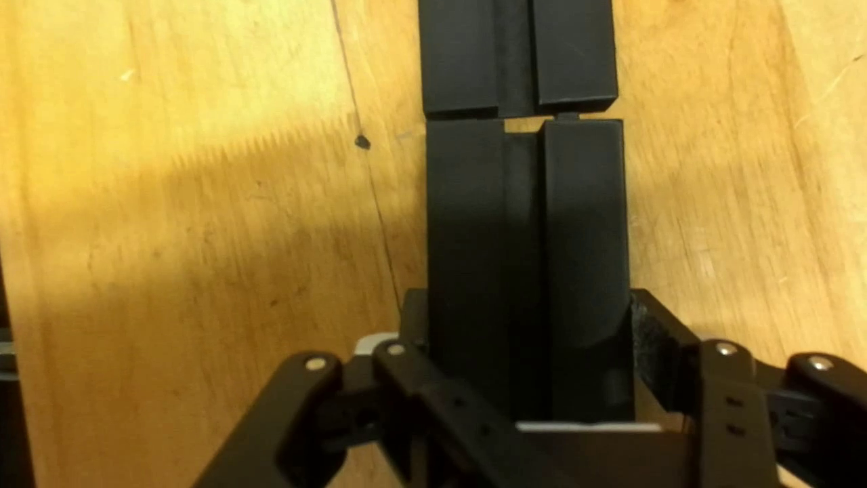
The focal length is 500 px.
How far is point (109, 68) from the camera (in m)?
0.189
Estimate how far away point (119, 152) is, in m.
0.186
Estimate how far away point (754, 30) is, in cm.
17.3
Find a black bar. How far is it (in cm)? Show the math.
Position in the image: (585, 185)
Opposite edges: (547, 272), (627, 268)
Apparent size = √((627 − 547)² + (272 − 268)²) = 80 px
Physical size ≈ 2.4 cm
Depth = focal length × physical size ÷ apparent size = 500 × 2.4 ÷ 80 = 15.0 cm
